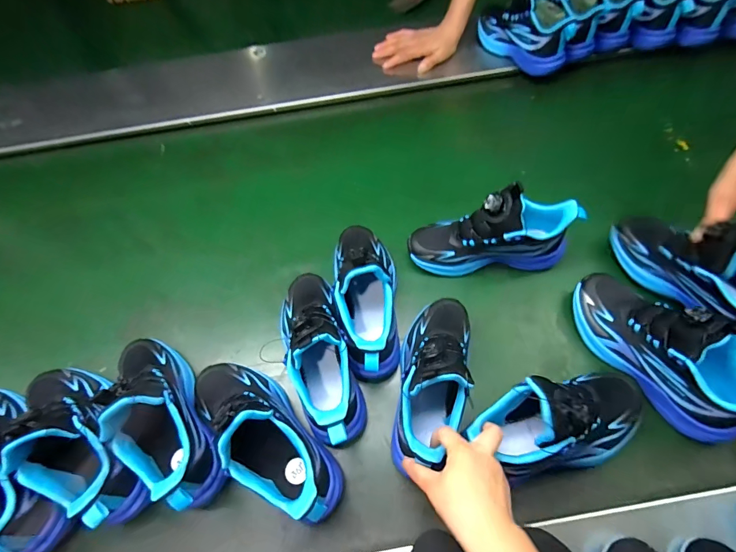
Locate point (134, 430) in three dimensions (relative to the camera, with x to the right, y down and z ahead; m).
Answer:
(-0.268, 0.178, 0.435)

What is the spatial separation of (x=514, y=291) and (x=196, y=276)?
1.675ft

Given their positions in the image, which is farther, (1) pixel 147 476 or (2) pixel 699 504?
(2) pixel 699 504

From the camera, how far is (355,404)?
470 millimetres

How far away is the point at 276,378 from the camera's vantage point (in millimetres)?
532

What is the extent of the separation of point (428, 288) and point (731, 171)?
411 millimetres

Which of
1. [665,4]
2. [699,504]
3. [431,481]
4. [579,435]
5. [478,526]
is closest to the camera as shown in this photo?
[478,526]

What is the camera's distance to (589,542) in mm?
427

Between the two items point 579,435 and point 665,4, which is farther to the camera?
point 665,4

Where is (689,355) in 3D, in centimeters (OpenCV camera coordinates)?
(35.8, 8.8, 42.6)

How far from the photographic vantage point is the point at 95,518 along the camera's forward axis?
0.383 m

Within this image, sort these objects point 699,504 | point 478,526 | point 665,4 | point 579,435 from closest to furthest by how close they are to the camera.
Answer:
point 478,526
point 579,435
point 699,504
point 665,4

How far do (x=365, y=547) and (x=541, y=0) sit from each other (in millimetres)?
976

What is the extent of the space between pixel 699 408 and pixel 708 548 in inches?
5.47

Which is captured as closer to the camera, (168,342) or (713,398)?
(713,398)

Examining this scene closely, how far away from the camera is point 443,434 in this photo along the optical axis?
1.264 feet

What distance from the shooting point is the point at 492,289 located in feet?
1.980

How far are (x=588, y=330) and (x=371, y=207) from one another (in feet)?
1.301

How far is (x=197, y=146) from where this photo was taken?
2.618ft

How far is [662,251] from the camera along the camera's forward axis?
51.1cm

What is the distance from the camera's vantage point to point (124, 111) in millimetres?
909

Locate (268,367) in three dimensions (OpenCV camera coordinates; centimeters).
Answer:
(-14.4, 13.2, 55.0)

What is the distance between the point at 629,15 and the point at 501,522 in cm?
96.8
